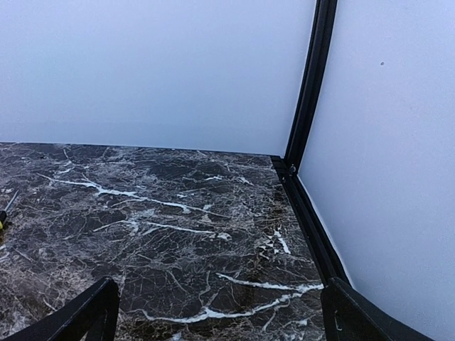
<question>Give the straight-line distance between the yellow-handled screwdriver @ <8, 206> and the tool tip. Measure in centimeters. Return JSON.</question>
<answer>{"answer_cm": 35.5}</answer>
